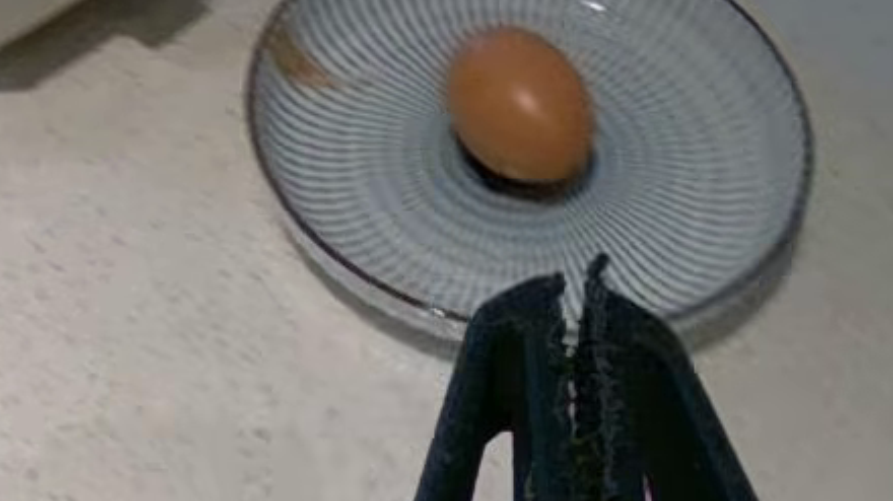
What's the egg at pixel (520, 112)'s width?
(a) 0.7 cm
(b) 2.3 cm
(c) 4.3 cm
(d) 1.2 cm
(c) 4.3 cm
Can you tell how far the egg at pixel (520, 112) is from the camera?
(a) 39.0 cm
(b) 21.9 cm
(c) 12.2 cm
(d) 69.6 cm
(a) 39.0 cm
